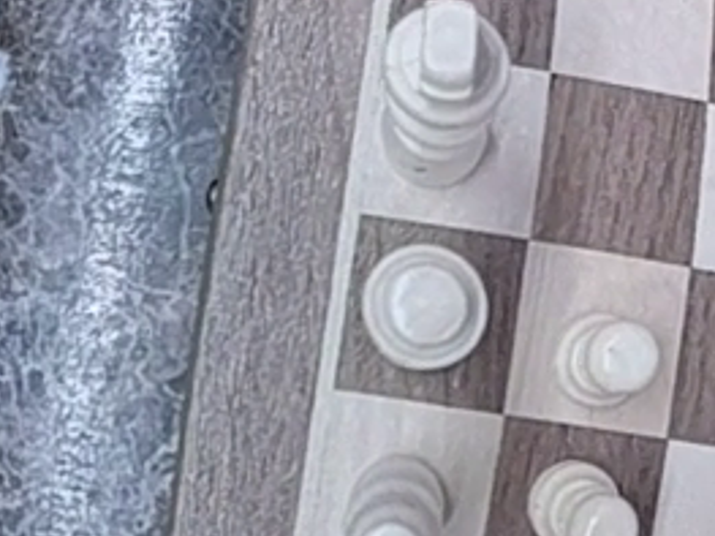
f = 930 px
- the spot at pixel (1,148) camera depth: 8 inches
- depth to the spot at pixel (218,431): 6 inches
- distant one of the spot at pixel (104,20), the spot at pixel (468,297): The spot at pixel (104,20)
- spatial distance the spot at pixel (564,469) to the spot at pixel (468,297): 2 inches
